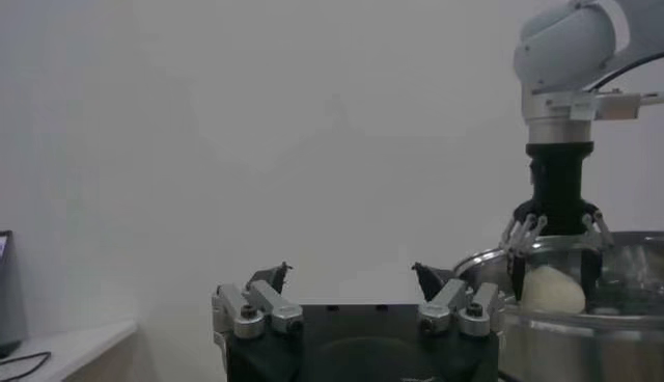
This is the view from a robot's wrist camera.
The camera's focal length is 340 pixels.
The real-world distance between the surface at x=602, y=355 and the surface at x=245, y=72 is approximately 64.9 cm.
Looking through the camera, the surface at x=220, y=248 is about 68.5 cm away.
The surface at x=82, y=52 is at a depth of 65.4 cm.
The surface at x=245, y=72 lies at roughly 65.3 cm from the camera.
The surface at x=602, y=355 has a depth from the camera of 23.8 cm.
